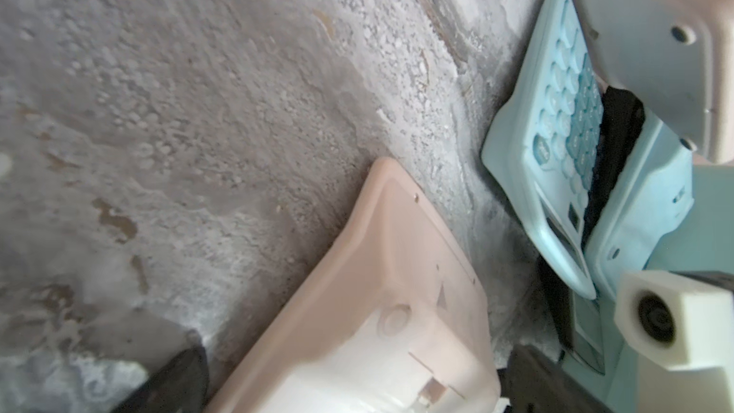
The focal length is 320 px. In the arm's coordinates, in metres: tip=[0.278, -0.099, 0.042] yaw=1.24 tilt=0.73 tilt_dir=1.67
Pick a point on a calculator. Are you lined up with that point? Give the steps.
Calculator: pixel (544, 132)
Where the gripper would land if lowered vertically: (307, 313)
Gap right in the picture ≈ 0.123 m
Gap up in the picture ≈ 0.058 m
Picture right, in the arm's axes = (cos(yaw), sin(yaw)) = (cos(1.24), sin(1.24)) = (0.325, 0.946)
Picture up, in the arm's axes = (-sin(yaw), cos(yaw)) = (-0.946, 0.325)
Move = gap right × picture right + gap up × picture up = 0.123 × (0.325, 0.946) + 0.058 × (-0.946, 0.325) = (-0.015, 0.135) m
New position = tip + move = (0.278, -0.099) + (-0.015, 0.135) = (0.263, 0.036) m
Length of the move = √((-0.015)² + 0.135²) = 0.136 m
Lined up (within 0.02 m)? 0.136 ≥ 0.02, so no
